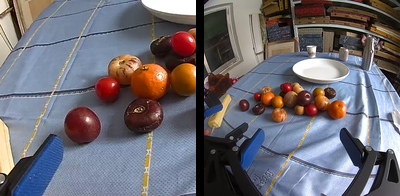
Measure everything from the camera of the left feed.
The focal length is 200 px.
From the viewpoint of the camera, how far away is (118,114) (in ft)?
0.79

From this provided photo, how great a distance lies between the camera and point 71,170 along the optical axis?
0.21 meters

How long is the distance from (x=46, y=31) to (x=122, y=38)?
0.25 meters

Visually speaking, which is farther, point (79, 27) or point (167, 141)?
point (79, 27)

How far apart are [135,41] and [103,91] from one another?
0.14m

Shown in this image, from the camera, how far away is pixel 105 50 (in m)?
0.35

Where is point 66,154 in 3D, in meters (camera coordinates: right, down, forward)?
(-0.038, 0.064, 0.225)

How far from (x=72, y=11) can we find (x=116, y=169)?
51.2 centimetres

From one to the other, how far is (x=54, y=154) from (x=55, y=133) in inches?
5.79

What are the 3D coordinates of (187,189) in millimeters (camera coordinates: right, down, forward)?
(68, 76, 141)

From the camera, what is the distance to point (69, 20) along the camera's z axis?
0.53 metres

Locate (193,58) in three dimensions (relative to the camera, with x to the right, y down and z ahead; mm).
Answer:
(122, -51, 237)

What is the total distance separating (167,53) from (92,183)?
7.84 inches

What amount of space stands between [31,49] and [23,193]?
437 millimetres

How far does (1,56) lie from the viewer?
144.7 centimetres

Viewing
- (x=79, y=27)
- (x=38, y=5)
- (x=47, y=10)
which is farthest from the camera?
(x=38, y=5)

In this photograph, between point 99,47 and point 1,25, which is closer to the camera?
point 99,47

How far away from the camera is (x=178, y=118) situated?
20.5 cm

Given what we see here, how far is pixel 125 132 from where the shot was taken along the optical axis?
218 mm

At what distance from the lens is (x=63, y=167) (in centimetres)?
21.3

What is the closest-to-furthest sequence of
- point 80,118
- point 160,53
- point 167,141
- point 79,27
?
point 167,141
point 80,118
point 160,53
point 79,27

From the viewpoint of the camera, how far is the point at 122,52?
331 millimetres

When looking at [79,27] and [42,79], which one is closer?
[42,79]
